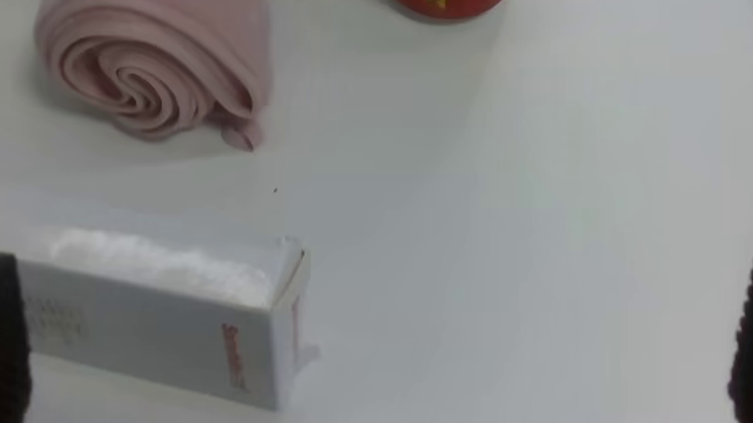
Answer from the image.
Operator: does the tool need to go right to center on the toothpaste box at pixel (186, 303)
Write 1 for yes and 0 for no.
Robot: 0
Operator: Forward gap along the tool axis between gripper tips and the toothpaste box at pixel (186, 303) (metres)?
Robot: Roughly 0.15 metres ahead of the tips.
